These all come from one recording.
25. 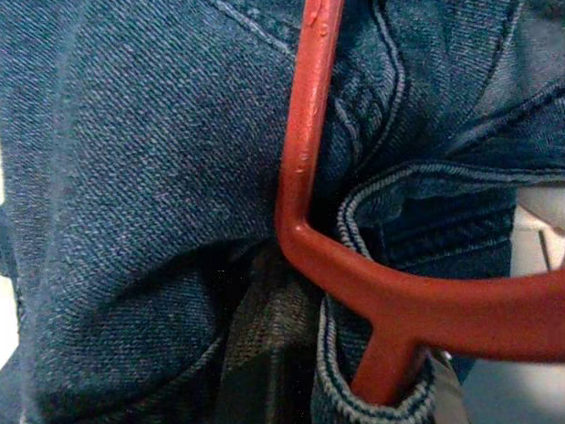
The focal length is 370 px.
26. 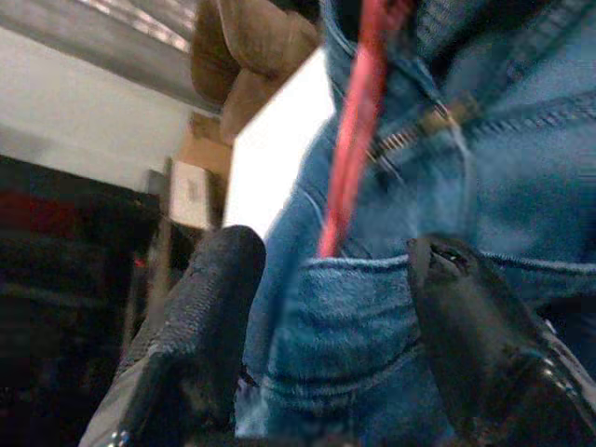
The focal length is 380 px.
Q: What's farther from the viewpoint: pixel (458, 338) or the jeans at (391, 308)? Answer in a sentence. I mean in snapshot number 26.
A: The jeans at (391, 308) are farther.
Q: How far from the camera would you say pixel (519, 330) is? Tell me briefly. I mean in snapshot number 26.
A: 6.3 centimetres or so.
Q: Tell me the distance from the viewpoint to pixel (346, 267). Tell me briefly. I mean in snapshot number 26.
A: Roughly 11.6 centimetres from the viewpoint.
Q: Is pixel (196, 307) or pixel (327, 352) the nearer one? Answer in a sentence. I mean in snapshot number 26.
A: The nearer one is pixel (196, 307).
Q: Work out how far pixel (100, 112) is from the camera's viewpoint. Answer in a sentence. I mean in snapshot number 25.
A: Its depth is about 6.1 centimetres.
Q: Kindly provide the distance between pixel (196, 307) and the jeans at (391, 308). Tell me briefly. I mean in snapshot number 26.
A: Approximately 6.3 centimetres.
